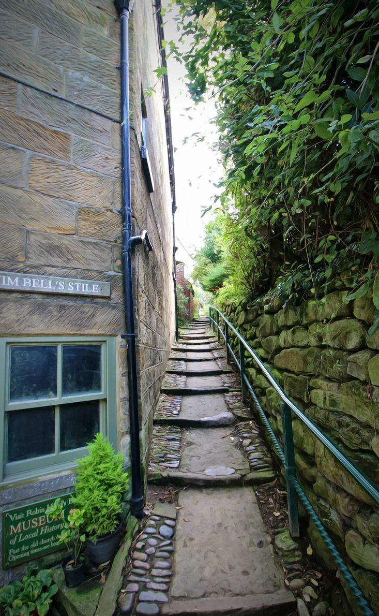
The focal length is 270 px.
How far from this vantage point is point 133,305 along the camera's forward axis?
214 cm

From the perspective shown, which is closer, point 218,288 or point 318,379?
point 318,379

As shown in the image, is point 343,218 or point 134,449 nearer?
point 343,218

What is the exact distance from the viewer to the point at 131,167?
7.80 feet

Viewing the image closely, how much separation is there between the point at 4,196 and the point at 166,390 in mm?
3109

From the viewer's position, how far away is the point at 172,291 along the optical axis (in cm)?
796

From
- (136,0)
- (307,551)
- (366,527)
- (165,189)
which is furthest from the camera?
(165,189)

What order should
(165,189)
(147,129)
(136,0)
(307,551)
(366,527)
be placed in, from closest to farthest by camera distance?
(366,527)
(307,551)
(136,0)
(147,129)
(165,189)

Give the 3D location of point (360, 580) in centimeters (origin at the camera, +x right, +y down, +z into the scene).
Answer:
(80, 128, 128)

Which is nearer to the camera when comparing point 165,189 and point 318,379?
point 318,379

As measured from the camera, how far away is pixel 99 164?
2.16 meters

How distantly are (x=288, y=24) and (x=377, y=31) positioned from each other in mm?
640

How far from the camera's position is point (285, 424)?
1.86m

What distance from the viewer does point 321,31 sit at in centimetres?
126

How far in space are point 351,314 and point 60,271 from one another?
1.82 meters

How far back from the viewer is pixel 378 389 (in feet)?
4.10

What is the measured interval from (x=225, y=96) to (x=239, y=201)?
33.0 inches

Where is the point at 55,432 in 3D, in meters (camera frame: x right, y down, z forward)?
(-0.88, 0.81, 1.76)

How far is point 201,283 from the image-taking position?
8202 mm

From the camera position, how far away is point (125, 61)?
91.4 inches

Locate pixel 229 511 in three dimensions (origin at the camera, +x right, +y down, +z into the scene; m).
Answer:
(0.30, 1.54, 2.05)

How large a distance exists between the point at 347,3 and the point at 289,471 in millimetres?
2507

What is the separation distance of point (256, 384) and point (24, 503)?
239 cm
